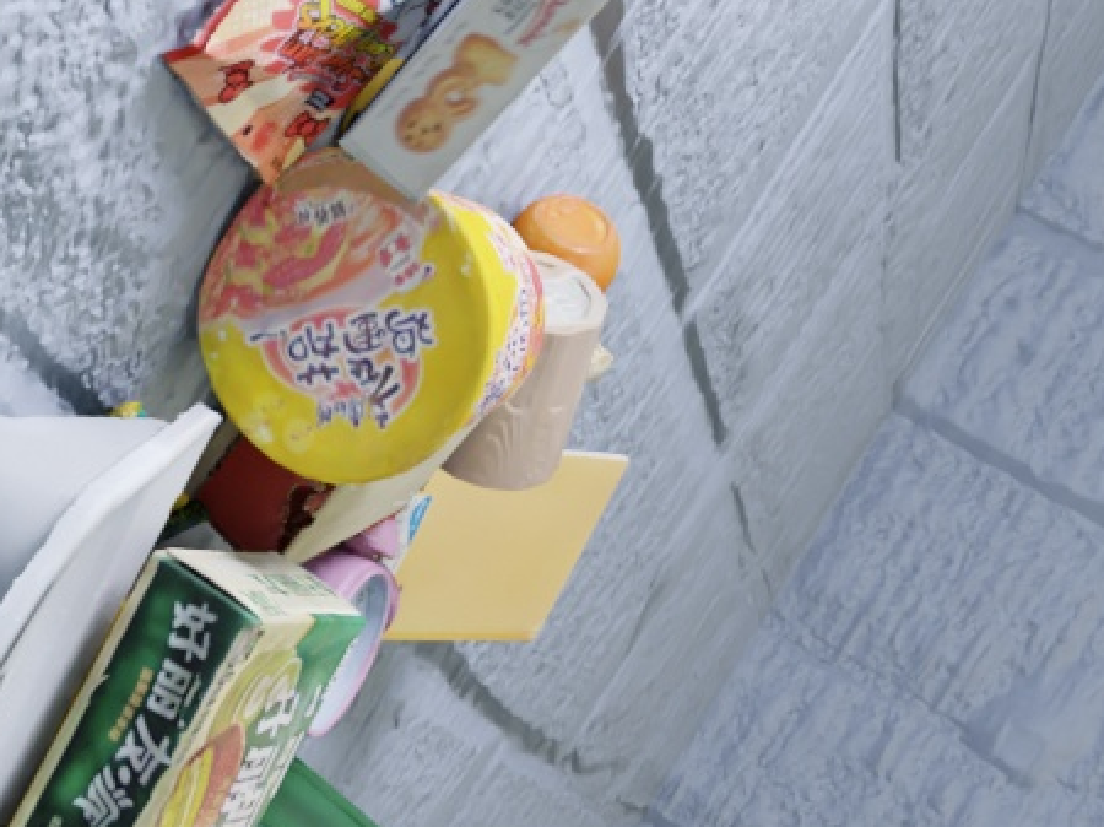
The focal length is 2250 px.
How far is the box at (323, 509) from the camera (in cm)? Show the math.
Opposite edges: (197, 500), (458, 443)
Actual size ≈ 13.2 cm
Apparent size = √((458 - 197)² + (500 - 443)²) = 267 px
Depth = focal length × actual size / apparent size = 2250 × 13.2 / 267 = 111.2 cm
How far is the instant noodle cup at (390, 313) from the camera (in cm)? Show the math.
Opposite edges: (195, 330), (541, 330)
Actual size ≈ 15.3 cm
Apparent size = 541 - 195 = 346 px
Depth = focal length × actual size / apparent size = 2250 × 15.3 / 346 = 99.5 cm
